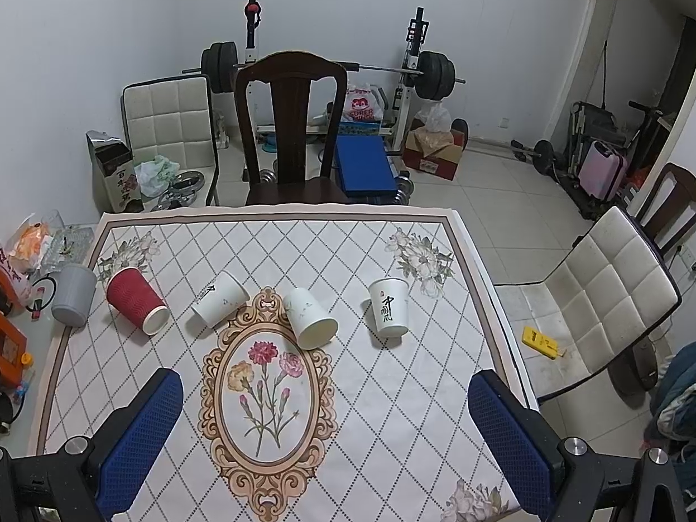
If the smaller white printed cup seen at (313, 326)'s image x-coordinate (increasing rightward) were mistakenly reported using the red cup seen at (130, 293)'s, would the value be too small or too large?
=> too small
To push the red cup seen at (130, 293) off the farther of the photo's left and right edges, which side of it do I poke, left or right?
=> left
